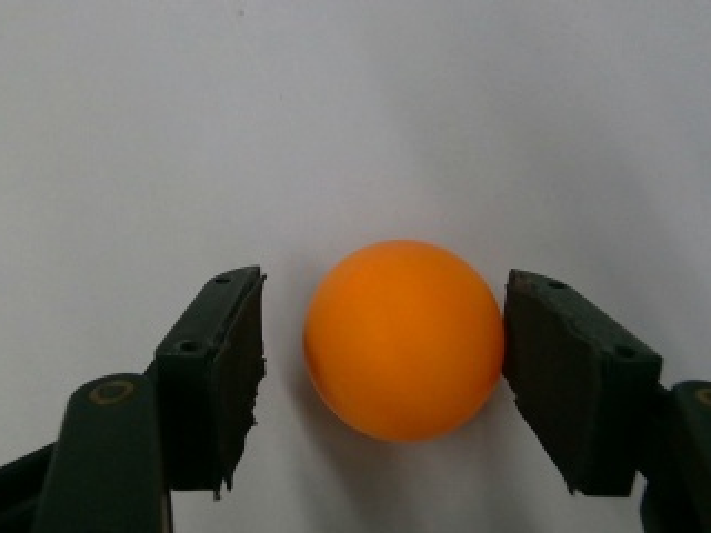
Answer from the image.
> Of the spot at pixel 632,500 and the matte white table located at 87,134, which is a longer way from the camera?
The matte white table located at 87,134.
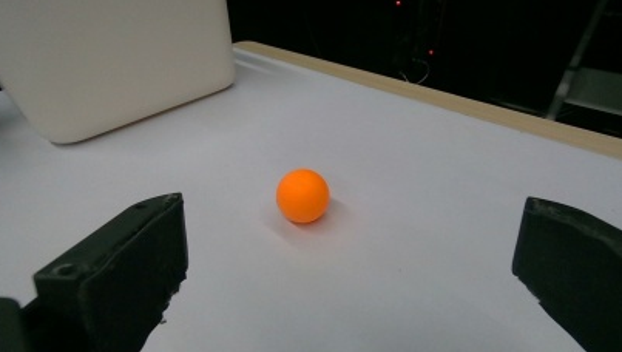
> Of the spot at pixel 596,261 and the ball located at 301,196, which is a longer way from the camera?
The ball located at 301,196.
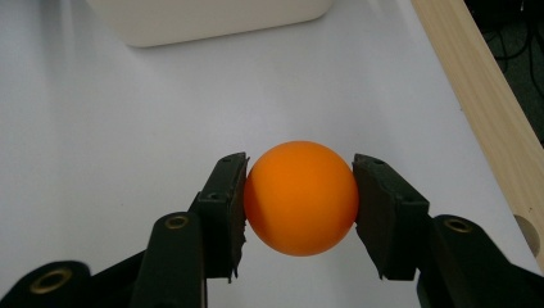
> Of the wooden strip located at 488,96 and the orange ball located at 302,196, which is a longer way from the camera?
The wooden strip.
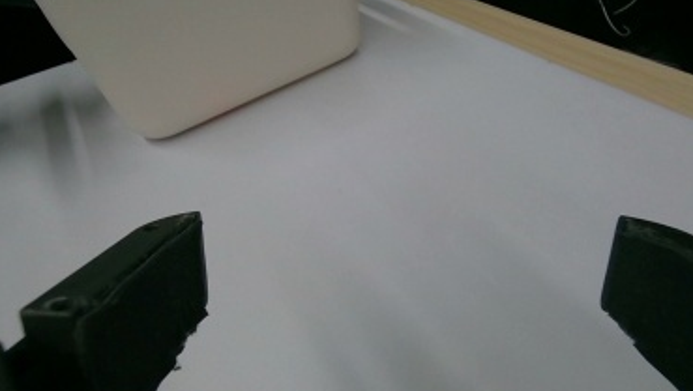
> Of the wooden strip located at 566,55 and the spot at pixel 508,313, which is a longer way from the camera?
The wooden strip located at 566,55.
